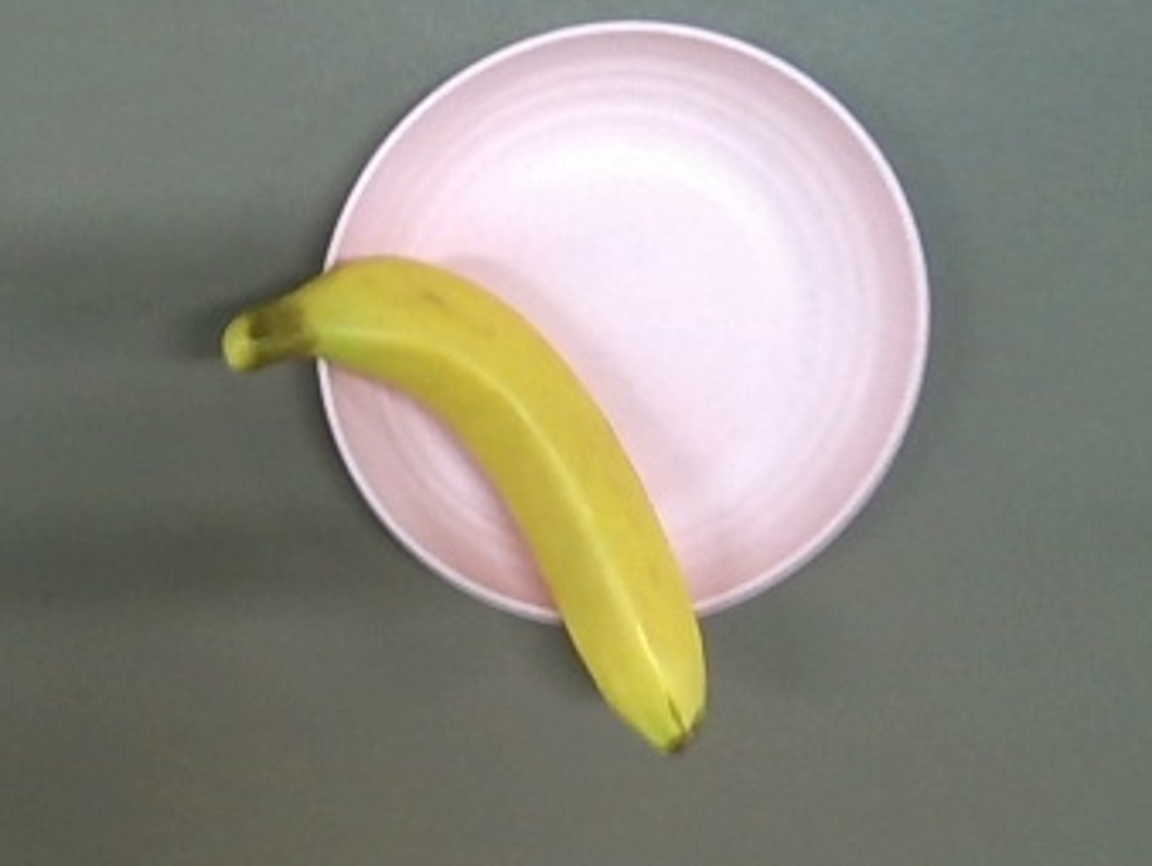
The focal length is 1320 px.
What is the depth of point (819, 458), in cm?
44.0
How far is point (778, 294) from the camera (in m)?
0.433
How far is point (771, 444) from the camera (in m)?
0.445
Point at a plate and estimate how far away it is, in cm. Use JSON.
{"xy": [652, 182], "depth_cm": 42.6}
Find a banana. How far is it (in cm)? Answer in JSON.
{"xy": [410, 325], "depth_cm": 41.1}
